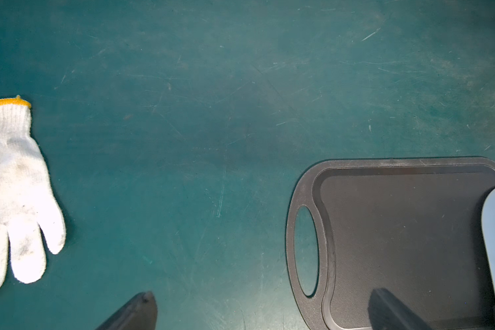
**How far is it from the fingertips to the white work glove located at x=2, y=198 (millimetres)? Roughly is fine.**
323

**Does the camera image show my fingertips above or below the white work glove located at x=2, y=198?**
below

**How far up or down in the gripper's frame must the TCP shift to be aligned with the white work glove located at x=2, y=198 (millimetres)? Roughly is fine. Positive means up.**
-54

